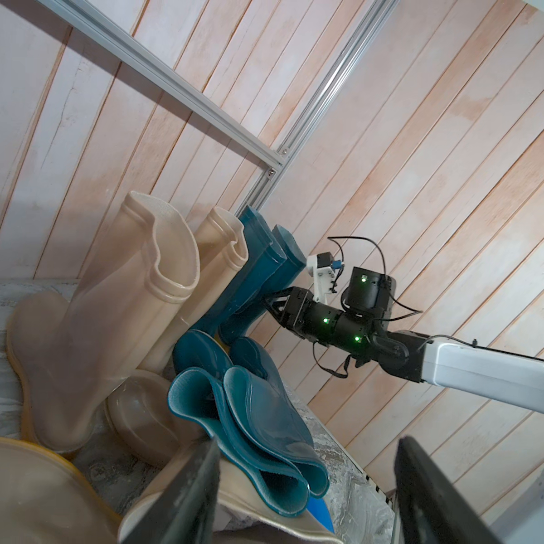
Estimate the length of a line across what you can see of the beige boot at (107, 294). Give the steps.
Actual size ≈ 27.0 cm
Edges: (22, 414), (170, 206)
Apparent size = √((170 - 22)² + (414 - 206)²) = 255 px
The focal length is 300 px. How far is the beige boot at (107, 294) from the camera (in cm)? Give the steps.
Depth = focal length · actual size / apparent size = 300 · 27.0 / 255 = 31.8 cm
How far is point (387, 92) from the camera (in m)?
0.72
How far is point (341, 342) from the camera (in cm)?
46.5
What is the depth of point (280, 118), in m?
0.73
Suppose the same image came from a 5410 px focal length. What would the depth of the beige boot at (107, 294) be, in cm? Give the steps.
Depth = focal length · actual size / apparent size = 5410 · 27.0 / 255 = 572.8 cm
